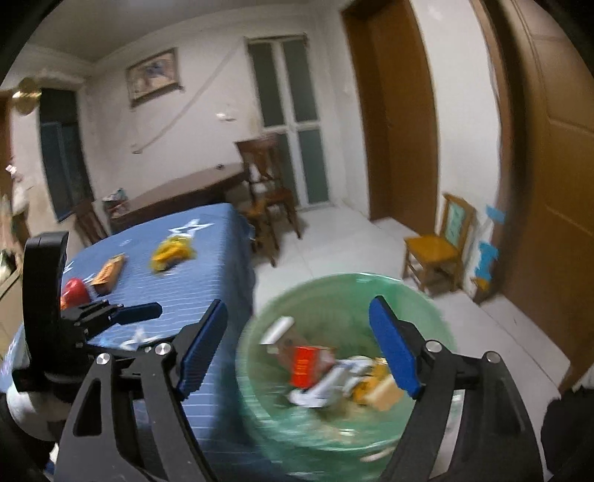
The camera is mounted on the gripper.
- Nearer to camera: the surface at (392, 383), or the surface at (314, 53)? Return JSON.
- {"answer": "surface at (392, 383)"}
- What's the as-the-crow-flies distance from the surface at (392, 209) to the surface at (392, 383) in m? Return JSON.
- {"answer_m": 1.96}
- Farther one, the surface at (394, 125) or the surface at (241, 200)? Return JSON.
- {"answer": "surface at (241, 200)"}
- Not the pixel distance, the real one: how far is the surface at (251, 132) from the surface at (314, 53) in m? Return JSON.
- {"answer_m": 1.12}
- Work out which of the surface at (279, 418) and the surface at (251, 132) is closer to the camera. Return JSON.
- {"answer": "surface at (279, 418)"}
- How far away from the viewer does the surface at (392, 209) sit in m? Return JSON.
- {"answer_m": 1.96}
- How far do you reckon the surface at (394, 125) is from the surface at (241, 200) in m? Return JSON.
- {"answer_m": 1.57}
